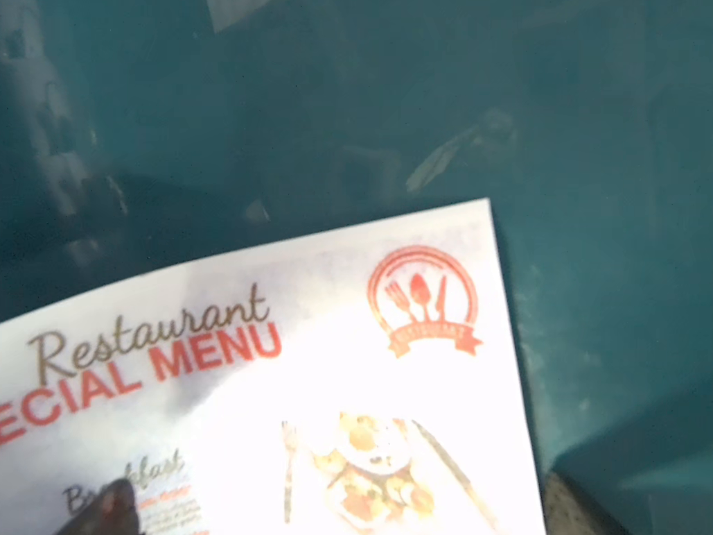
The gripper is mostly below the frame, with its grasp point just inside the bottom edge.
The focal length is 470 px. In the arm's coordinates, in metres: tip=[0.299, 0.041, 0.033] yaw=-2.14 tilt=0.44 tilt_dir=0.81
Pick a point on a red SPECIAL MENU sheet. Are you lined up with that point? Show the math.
Red SPECIAL MENU sheet: at (290, 384)
Spot straight below the gripper: (356, 481)
Error right in the picture ≈ -0.015 m
Error up in the picture ≈ 0.020 m
Picture right, in the arm's axes = (cos(yaw), sin(yaw)) = (cos(-2.14), sin(-2.14)) = (-0.539, -0.842)
Picture up, in the arm's axes = (-sin(yaw), cos(yaw)) = (0.842, -0.539)
Move = error right · picture right + error up · picture up = -0.015 · (-0.539, -0.842) + 0.020 · (0.842, -0.539) = (0.025, 0.002) m
Goal = tip + move = (0.299, 0.041) + (0.025, 0.002) = (0.324, 0.043) m
Distance to move = √(0.025² + 0.002²) = 0.025 m
Lined up (within 0.02 m)? 0.025 ≥ 0.02, so no
